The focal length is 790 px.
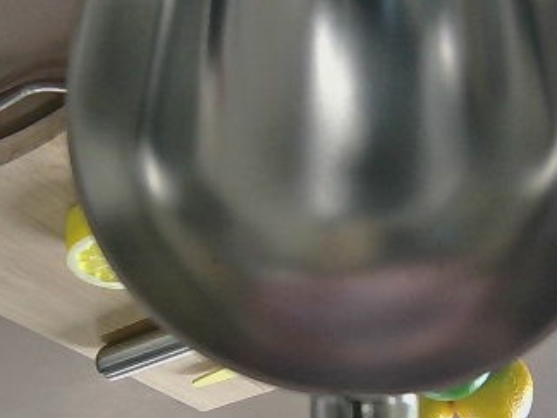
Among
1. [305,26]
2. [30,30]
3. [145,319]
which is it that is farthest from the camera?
[145,319]

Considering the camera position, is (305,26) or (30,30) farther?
(30,30)

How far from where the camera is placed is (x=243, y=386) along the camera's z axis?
61.0 centimetres

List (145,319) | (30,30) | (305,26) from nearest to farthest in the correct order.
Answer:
(305,26) → (30,30) → (145,319)

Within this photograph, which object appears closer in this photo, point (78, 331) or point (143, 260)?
point (143, 260)

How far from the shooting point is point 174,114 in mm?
96

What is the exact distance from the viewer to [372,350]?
9.7 cm

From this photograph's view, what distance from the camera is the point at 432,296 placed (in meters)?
0.093

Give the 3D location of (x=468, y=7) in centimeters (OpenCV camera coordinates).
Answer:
(2.1, -2.2, 8.9)

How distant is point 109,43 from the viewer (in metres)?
0.105

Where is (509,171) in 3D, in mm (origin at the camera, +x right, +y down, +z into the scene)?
(27, -4, 92)

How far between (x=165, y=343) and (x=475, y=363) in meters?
0.411

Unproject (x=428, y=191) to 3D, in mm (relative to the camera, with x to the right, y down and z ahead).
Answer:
(17, -2, 90)

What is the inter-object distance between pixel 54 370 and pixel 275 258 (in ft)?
1.773

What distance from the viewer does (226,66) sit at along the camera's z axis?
0.092 m

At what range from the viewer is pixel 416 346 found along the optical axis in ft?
0.317

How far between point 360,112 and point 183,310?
36 millimetres

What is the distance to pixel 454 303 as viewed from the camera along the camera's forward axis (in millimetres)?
94

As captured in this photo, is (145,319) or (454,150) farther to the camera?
(145,319)

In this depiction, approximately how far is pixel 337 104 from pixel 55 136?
11.52 inches

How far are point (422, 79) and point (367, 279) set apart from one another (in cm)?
2.3

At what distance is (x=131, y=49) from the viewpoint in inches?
4.00

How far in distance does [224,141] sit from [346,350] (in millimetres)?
30
